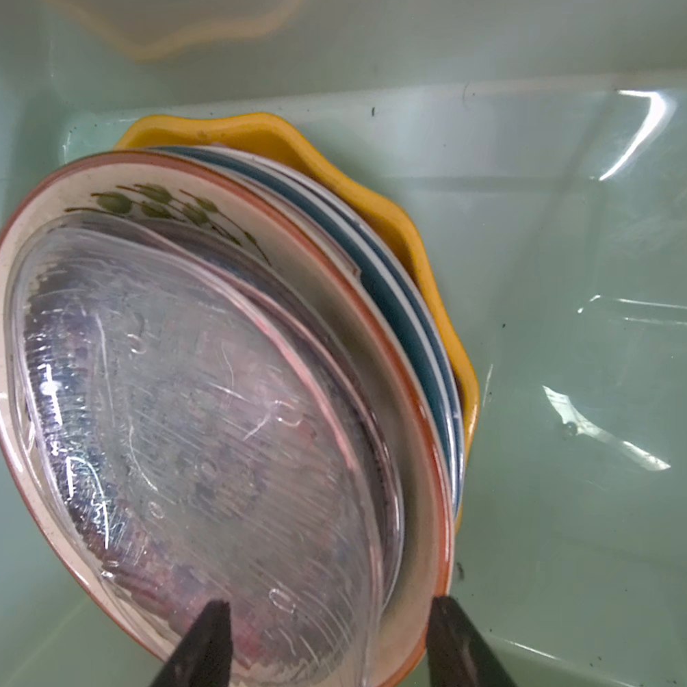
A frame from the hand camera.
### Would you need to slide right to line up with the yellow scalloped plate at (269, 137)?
no

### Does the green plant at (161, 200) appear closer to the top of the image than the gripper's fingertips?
yes

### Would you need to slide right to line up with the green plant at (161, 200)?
no

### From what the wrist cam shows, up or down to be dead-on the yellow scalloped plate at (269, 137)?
up

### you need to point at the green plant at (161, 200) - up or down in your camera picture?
up

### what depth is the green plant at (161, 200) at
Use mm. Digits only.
123

